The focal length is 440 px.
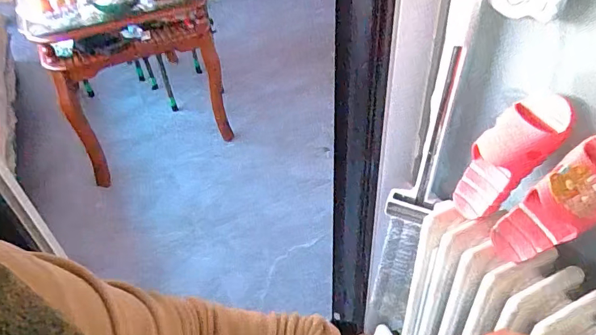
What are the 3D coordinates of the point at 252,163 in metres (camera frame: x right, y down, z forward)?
(-0.237, -0.019, 2.264)

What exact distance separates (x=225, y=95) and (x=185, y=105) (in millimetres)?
227

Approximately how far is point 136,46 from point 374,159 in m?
1.06

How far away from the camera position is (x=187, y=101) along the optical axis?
242.5 cm

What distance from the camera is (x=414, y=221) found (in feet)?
3.06

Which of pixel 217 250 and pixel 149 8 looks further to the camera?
pixel 217 250

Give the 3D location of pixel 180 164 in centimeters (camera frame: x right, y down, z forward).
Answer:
(-60.6, -1.6, 225.9)

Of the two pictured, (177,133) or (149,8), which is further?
(177,133)

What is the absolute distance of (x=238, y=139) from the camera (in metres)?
2.39

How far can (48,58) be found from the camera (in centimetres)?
152.6

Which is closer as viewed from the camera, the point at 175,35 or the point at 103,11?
the point at 103,11

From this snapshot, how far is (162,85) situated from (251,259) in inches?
47.46

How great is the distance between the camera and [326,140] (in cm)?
227.4

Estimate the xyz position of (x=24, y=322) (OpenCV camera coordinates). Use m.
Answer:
(-0.128, 0.073, 0.205)

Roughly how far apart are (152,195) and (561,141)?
5.926 ft

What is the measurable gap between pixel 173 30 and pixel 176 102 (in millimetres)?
776

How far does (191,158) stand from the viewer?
228.3cm

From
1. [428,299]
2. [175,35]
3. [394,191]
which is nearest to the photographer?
[428,299]

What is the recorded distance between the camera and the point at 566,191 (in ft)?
1.80

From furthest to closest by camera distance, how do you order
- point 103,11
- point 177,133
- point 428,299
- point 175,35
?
point 177,133 > point 175,35 > point 103,11 > point 428,299

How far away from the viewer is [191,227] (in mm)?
1901

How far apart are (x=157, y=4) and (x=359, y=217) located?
1070 mm

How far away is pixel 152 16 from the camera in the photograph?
61.55 inches
